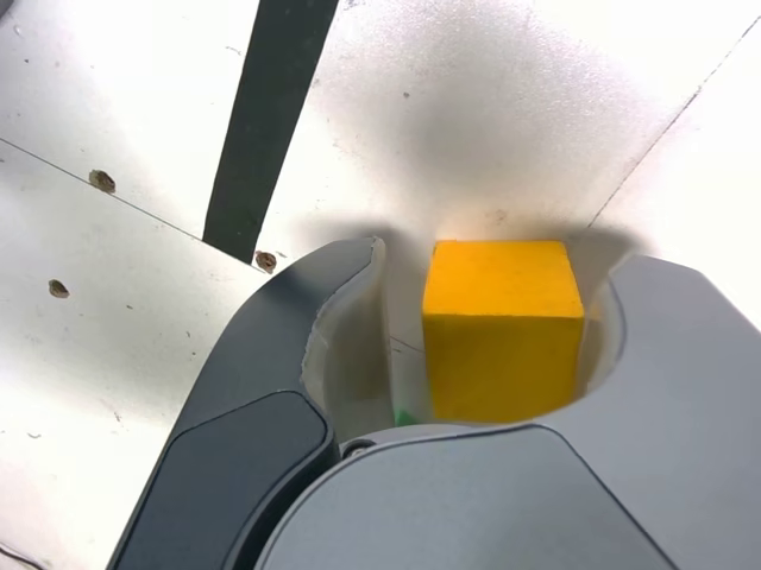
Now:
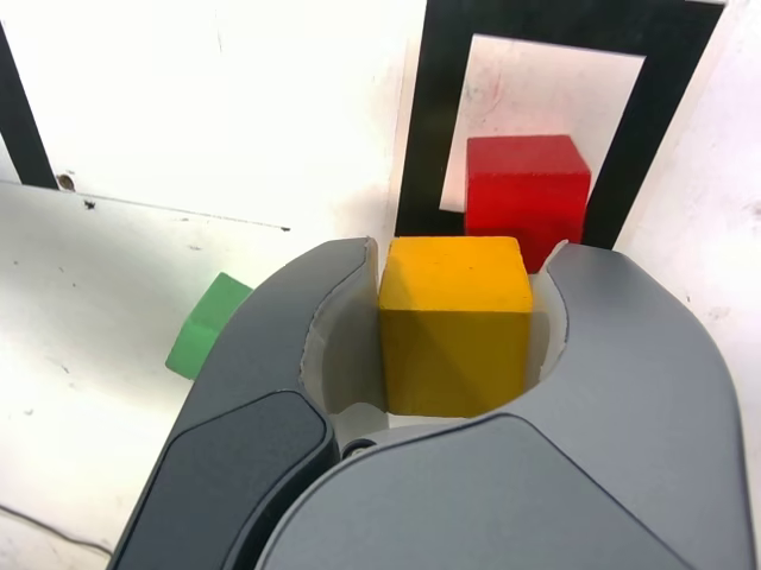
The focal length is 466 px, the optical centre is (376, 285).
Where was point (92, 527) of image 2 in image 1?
[37, 547]
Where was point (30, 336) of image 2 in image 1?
[92, 375]
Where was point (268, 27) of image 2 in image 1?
[671, 229]
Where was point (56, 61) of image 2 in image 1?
[359, 144]
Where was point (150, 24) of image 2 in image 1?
[524, 163]
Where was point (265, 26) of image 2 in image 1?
[669, 227]
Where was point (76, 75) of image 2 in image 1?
[374, 169]
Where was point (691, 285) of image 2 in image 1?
out of view
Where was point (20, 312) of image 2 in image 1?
[96, 352]
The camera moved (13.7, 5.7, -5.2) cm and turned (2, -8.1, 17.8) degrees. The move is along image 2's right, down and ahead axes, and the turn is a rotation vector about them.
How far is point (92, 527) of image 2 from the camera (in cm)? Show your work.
Match in image 1: (37, 547)
Lens distortion: small
With the camera's turn undone = (37, 547) rotated by (-2, 8.1, -17.8) degrees = (212, 626)
Shift in x = 212 - 92 = 120 px
Pixels from centre = 212 - 376 = -164 px
Depth = (focal length · move right - pixels from centre · move ahead) / shift = (466 · 13.7 - (-164) · (-5.2)) / 120 = (6384.2 - 852.8) / 120 = 5531.4 / 120 = 46.1 cm
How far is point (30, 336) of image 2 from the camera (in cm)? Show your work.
Match in image 1: (92, 375)
Lens distortion: small
With the camera's turn undone = (92, 375) rotated by (-2, 8.1, -17.8) degrees = (212, 454)
Shift in x = 212 - 30 = 182 px
Pixels from centre = 212 - 376 = -164 px
Depth = (focal length · move right - pixels from centre · move ahead) / shift = (466 · 13.7 - (-164) · (-5.2)) / 182 = (6384.2 - 852.8) / 182 = 5531.4 / 182 = 30.4 cm
